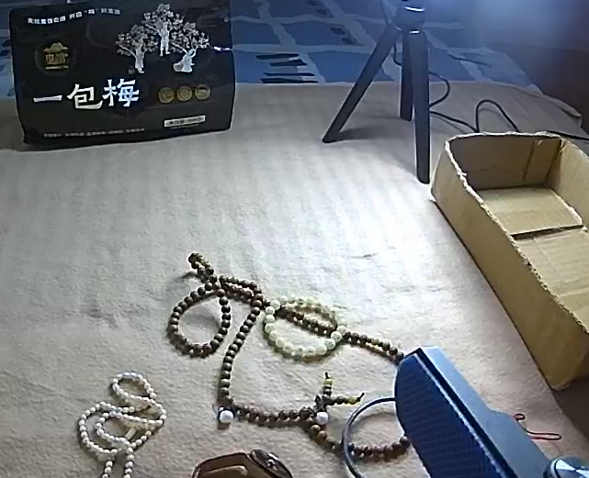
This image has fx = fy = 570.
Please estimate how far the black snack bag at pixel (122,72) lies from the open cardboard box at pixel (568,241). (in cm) Best guess: 49.6 centimetres.
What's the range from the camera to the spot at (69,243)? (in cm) Roughly 46.1 centimetres.
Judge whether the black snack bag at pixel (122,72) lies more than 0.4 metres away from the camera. yes
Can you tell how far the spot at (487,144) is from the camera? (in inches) Depth: 21.9 inches.
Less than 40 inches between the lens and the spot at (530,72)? no
